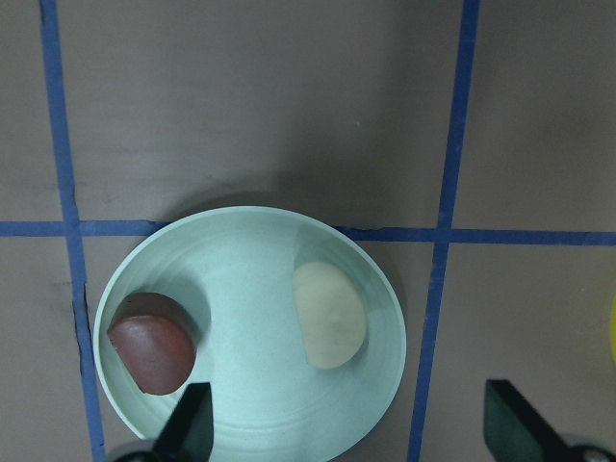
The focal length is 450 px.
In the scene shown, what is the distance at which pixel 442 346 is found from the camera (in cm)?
32.2

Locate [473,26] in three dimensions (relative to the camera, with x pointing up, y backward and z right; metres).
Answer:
(0.120, -0.260, 0.095)

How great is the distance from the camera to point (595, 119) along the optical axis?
10.98 inches

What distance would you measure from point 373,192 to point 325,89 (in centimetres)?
7.0

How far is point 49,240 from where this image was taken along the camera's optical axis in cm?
28.6

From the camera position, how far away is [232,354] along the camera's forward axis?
12.27 inches

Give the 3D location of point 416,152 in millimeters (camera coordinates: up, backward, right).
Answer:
(50, -280, 66)

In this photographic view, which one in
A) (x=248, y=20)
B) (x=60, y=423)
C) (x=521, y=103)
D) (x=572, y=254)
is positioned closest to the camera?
(x=248, y=20)

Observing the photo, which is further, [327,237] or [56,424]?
[56,424]

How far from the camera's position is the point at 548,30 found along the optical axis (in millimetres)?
263

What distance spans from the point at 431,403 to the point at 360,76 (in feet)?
0.790

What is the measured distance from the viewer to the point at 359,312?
0.271m

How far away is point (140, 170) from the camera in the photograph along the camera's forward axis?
27.6 cm

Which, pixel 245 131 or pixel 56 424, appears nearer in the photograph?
pixel 245 131

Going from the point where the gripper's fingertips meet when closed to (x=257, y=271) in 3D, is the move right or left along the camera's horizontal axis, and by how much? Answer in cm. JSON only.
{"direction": "left", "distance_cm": 4.7}

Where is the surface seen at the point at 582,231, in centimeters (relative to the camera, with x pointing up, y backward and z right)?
(0.1, -30.0, 18.3)

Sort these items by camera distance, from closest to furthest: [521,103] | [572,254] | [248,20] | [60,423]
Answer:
[248,20] → [521,103] → [572,254] → [60,423]

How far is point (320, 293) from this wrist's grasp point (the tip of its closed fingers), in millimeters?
109

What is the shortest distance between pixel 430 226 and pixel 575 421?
20.4 cm

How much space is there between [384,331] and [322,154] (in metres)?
0.124

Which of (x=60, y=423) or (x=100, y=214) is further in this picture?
(x=60, y=423)

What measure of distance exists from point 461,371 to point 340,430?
0.324ft

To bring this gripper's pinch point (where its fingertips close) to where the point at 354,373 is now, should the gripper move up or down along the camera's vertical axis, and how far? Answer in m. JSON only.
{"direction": "down", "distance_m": 0.043}

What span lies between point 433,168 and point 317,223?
85 millimetres

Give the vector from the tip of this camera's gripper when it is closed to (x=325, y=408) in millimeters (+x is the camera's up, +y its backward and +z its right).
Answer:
(-70, -164, -1)

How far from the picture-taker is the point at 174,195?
0.922 feet

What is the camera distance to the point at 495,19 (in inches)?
10.23
